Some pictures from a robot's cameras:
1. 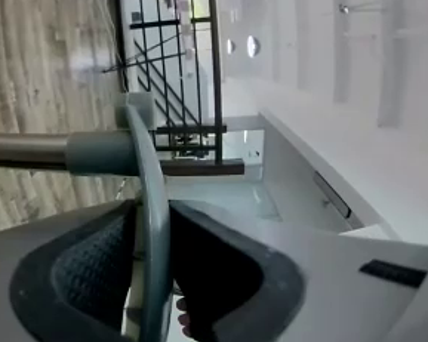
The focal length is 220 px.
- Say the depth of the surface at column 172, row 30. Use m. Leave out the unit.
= 2.02
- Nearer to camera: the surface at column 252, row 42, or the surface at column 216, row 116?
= surface at column 216, row 116
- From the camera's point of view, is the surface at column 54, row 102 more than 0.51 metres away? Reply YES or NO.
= YES
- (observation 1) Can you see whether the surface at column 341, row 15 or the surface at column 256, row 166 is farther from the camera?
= surface at column 256, row 166
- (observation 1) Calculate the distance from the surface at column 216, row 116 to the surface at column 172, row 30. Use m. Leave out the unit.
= 1.06
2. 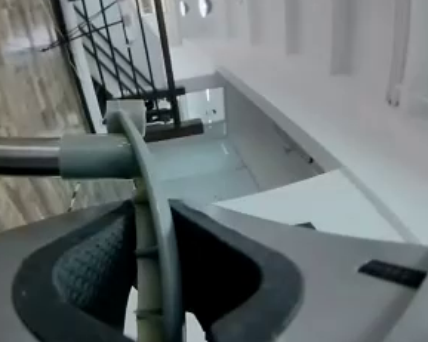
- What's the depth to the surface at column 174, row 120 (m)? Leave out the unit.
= 2.54
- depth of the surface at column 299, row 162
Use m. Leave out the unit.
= 3.95
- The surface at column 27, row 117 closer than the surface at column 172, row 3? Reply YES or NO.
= YES
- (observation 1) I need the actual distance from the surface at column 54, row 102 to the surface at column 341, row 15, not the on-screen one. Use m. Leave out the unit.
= 4.08
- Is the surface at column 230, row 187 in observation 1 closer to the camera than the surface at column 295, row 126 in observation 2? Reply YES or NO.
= NO
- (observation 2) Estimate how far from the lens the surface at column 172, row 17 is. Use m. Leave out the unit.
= 4.85
